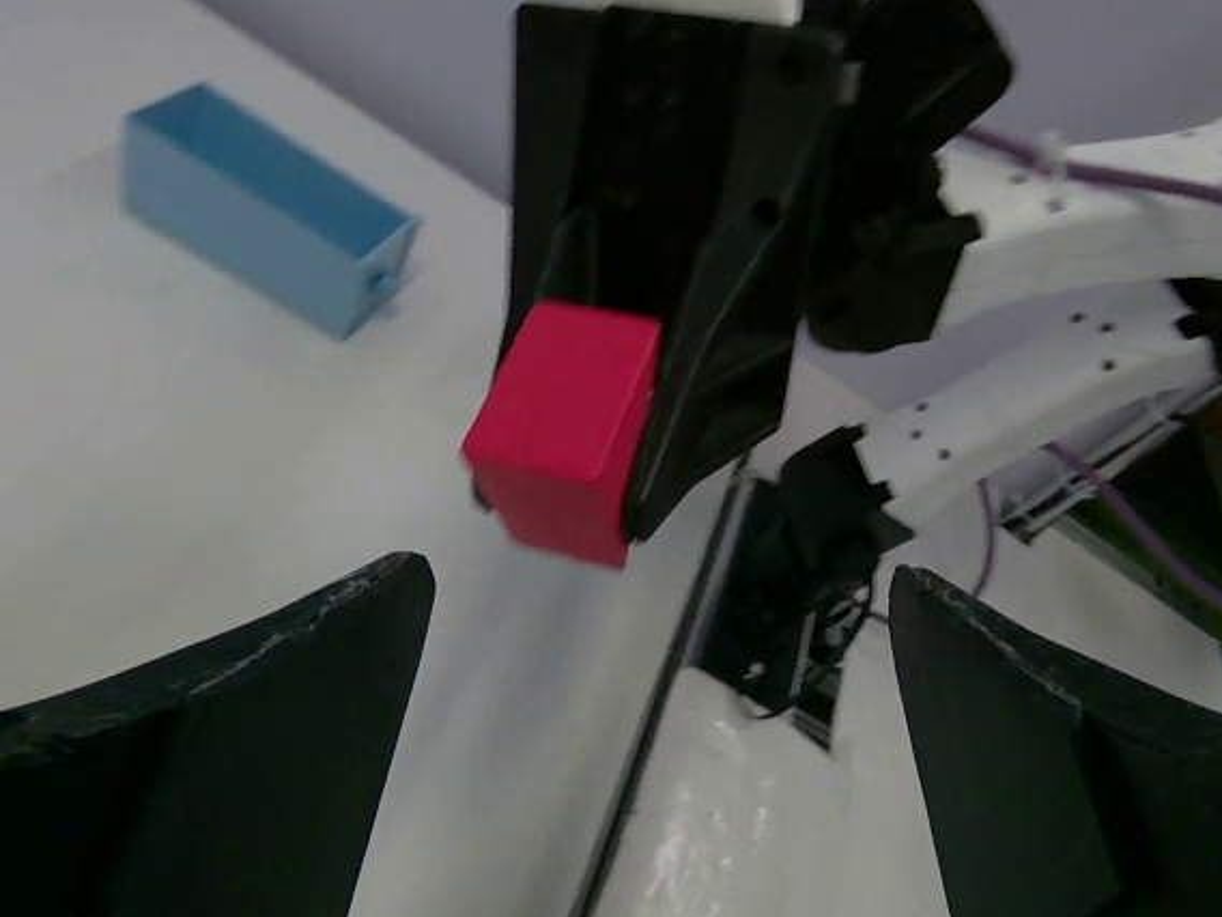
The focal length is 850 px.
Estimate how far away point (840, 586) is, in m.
0.565
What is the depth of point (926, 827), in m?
0.592
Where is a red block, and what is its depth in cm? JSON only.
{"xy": [551, 440], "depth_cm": 16.8}
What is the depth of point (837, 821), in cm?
55.3
